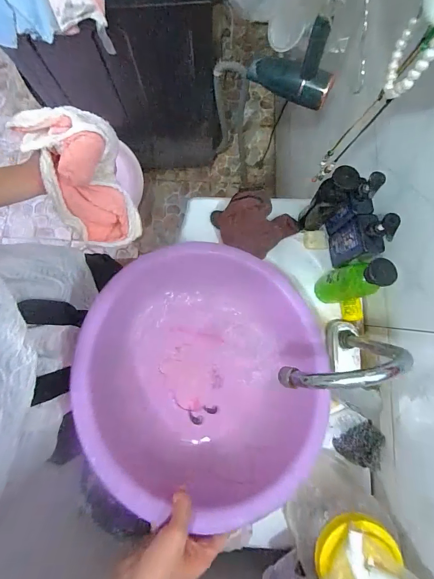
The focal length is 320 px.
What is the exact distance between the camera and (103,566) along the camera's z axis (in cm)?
34.7

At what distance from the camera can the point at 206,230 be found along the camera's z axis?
0.634 metres

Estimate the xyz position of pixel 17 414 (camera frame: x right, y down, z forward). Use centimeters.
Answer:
(-18.9, 11.3, 31.9)

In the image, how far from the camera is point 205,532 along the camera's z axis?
392 millimetres

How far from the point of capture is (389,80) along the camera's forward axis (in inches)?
11.44

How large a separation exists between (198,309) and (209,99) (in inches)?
29.49

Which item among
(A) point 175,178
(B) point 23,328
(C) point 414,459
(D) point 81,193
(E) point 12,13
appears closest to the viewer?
(B) point 23,328

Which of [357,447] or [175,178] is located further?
[175,178]

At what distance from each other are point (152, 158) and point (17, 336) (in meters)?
1.188

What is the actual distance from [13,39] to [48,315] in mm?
720

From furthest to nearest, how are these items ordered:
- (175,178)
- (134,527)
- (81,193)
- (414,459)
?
1. (175,178)
2. (414,459)
3. (81,193)
4. (134,527)

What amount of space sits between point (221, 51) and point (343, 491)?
0.970m

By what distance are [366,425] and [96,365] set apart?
45.7 centimetres

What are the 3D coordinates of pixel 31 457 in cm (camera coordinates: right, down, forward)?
(-20.9, 18.2, 38.7)

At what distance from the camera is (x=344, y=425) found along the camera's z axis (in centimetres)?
60.9

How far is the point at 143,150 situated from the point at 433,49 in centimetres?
119.9

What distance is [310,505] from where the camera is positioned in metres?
0.518

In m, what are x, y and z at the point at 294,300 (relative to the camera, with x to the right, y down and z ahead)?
(0.128, 0.011, 0.547)

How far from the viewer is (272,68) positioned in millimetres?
611

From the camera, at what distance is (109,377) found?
0.476m

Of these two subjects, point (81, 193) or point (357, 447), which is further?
point (357, 447)

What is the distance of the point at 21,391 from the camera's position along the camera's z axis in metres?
0.320

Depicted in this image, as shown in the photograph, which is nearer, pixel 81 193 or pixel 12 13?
pixel 81 193
